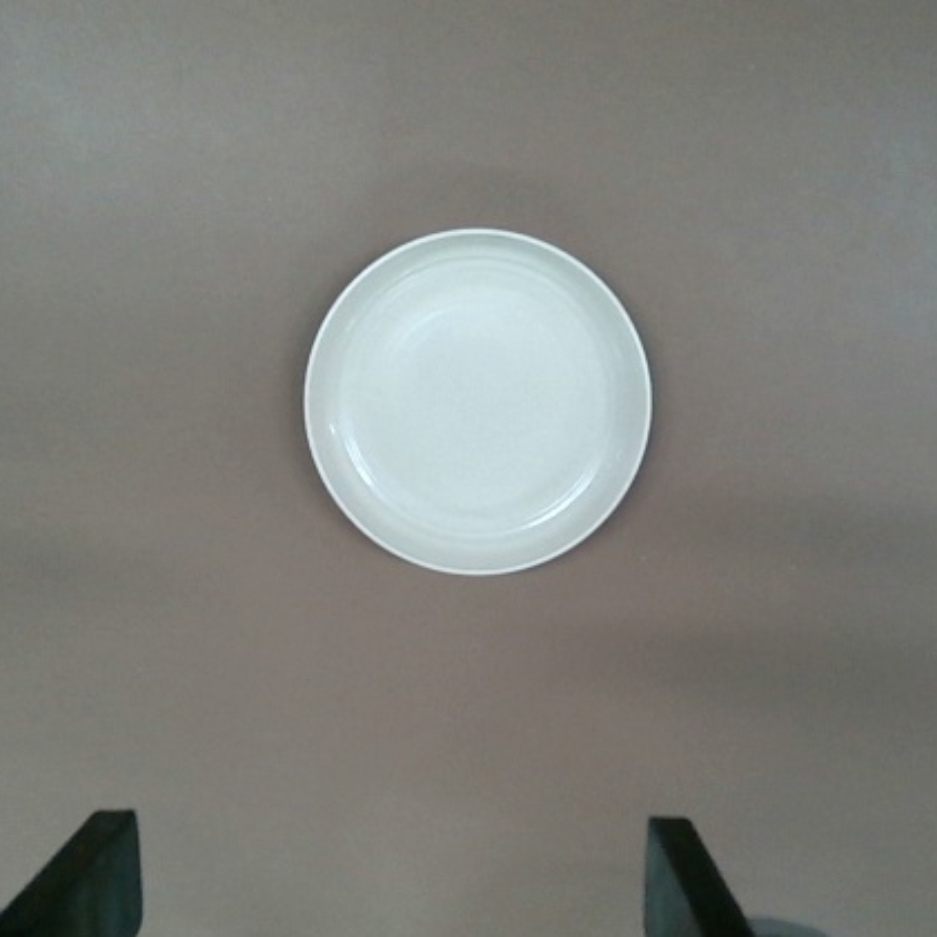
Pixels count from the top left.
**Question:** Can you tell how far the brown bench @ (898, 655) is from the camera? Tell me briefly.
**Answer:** The camera is 21.5 in from the brown bench @ (898, 655).

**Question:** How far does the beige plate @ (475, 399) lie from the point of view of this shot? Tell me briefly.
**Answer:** 20.1 in, roughly.

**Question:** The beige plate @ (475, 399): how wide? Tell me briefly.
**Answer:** Somewhere near 7.9 in.

